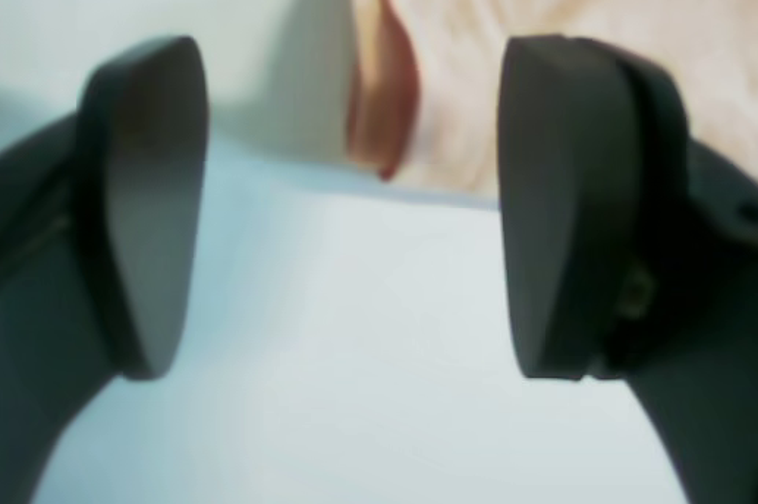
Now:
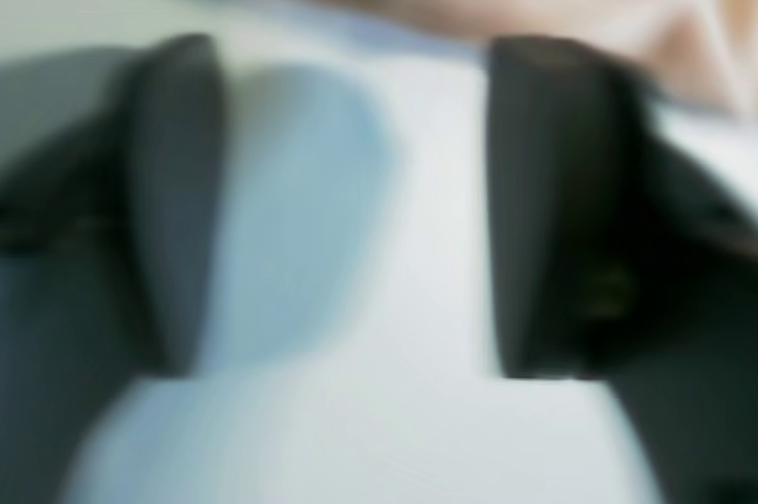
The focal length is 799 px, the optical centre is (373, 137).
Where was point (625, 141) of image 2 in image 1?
on the gripper
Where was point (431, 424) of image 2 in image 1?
out of view
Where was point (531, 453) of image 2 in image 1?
out of view
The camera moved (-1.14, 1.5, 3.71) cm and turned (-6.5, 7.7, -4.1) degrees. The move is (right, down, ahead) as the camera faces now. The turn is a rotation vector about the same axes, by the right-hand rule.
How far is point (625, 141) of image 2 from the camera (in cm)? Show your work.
Same point in image 1: it moves with the camera, so can't triangulate
Depth ~ 8.6 cm
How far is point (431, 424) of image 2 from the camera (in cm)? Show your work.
Same point in image 1: out of view, so can't triangulate
Depth ~ 13.1 cm
